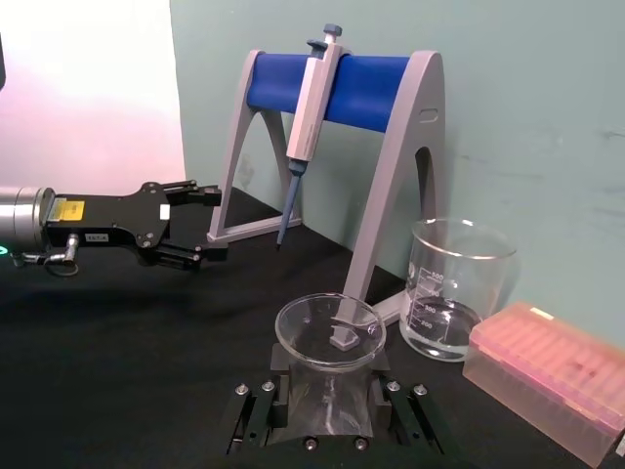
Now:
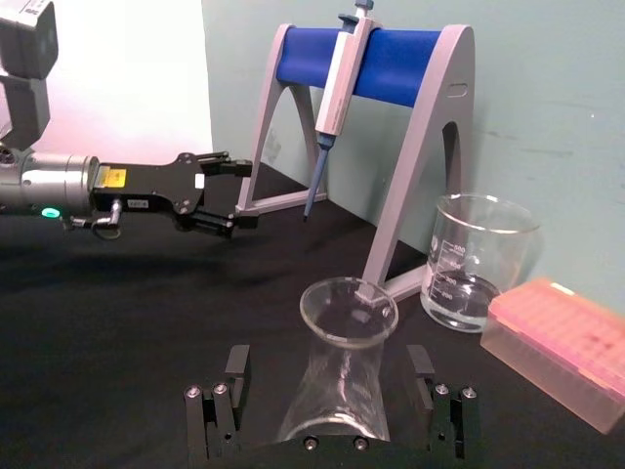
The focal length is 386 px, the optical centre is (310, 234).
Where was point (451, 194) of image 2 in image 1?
[427, 219]
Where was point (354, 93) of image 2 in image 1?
[324, 118]
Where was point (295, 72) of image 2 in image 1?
[265, 98]
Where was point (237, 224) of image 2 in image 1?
[205, 256]
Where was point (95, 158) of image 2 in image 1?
[49, 190]
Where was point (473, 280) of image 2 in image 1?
[452, 306]
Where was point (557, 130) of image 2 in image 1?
[527, 154]
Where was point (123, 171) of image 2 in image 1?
[81, 203]
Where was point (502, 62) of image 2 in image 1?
[471, 87]
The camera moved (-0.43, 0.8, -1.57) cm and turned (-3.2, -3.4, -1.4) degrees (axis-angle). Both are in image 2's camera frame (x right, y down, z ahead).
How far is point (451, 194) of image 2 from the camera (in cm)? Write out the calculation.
In image 1: (427, 219)
Lens distortion: small
Without the rotation = (427, 219) rotated by (3.2, 3.4, 1.4) degrees = (454, 200)
Parallax in y = 200 - 194 = 6 px, too small to triangulate
Estimated depth ~ 42.2 cm
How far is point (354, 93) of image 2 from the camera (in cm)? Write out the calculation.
In image 1: (324, 118)
Lens distortion: small
Without the rotation = (324, 118) rotated by (3.2, 3.4, 1.4) degrees = (351, 94)
Parallax in x = 351 - 354 = -3 px, too small to triangulate
Estimated depth ~ 41.7 cm
